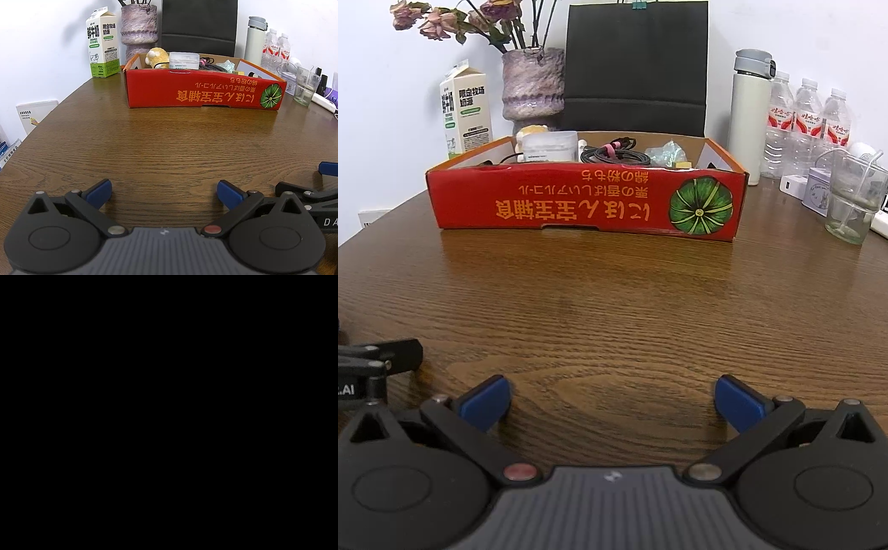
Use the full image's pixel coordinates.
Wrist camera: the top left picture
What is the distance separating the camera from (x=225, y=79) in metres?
0.258

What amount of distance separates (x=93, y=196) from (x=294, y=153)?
264 mm

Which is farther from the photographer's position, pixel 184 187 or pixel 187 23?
pixel 187 23

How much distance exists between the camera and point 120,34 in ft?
1.710

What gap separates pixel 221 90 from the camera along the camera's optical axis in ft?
0.897

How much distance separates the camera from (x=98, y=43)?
396 mm

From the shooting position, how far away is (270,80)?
10.35 inches

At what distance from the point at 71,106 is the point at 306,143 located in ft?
1.517

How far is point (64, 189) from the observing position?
144 millimetres

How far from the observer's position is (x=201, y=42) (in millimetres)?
476

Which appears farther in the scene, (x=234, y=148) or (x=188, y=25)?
(x=188, y=25)

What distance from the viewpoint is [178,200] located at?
144 mm

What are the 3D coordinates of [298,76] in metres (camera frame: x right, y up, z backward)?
(0.392, 0.186, -0.355)

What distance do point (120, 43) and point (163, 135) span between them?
20.14 inches

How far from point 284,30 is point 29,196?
933 millimetres

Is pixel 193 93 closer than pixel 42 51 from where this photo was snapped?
Yes

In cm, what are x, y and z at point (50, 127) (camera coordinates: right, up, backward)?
(-21.2, 1.9, -24.0)

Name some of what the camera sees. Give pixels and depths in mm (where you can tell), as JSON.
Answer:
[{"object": "yellow plush toy", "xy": [157, 58], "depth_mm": 380}, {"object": "milk carton", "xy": [103, 44], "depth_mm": 400}, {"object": "brown wooden table", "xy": [167, 143], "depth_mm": 209}, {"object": "red cardboard box", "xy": [202, 90], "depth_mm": 272}, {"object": "purple vase", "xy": [139, 29], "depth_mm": 441}, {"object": "clear plastic container", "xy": [184, 60]}]
